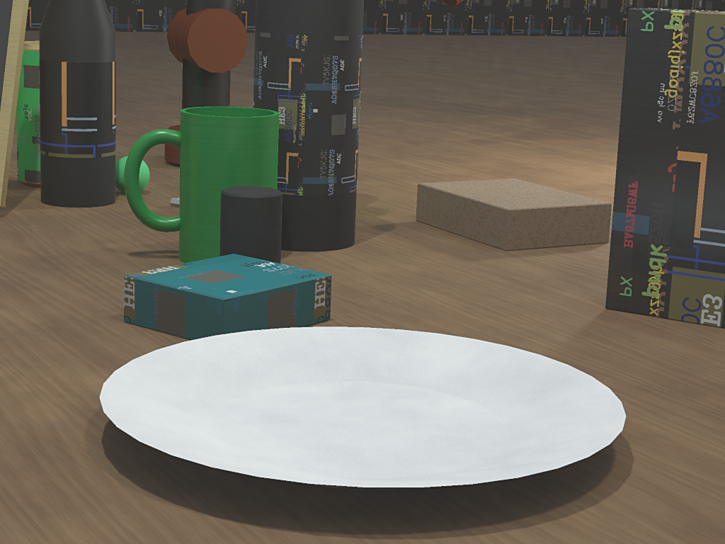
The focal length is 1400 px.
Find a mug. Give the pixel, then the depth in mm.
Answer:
[207, 170], 909 mm

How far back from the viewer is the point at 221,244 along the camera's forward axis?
0.849 m

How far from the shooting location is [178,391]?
0.623 metres

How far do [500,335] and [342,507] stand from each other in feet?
0.902

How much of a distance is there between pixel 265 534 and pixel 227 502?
0.033 m

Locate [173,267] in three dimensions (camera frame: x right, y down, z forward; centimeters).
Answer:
(-10.7, -0.3, 79.5)

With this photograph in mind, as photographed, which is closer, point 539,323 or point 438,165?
point 539,323

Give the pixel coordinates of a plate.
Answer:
(362, 407)

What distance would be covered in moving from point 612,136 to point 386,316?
1.012 metres

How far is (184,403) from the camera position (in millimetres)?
612

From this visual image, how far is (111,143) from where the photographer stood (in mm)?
1131

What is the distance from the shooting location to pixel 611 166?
1483 millimetres

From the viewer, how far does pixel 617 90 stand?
2.459 meters

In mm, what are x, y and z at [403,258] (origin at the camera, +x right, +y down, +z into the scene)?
(28, -10, 978)

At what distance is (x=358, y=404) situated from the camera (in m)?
0.636

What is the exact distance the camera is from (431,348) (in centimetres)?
69.5

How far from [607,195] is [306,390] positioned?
27.29 inches

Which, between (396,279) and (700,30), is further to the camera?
(396,279)

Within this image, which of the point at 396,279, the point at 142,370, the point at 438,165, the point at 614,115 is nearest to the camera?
the point at 142,370
